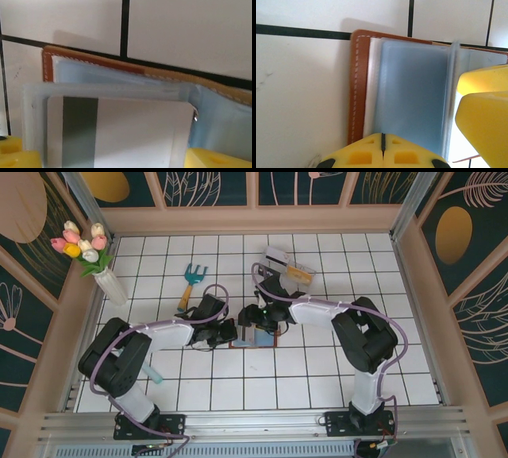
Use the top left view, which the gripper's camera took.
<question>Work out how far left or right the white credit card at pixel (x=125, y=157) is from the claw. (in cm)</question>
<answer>right 0.6</answer>
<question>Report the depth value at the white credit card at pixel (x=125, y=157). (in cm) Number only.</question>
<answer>9.9</answer>
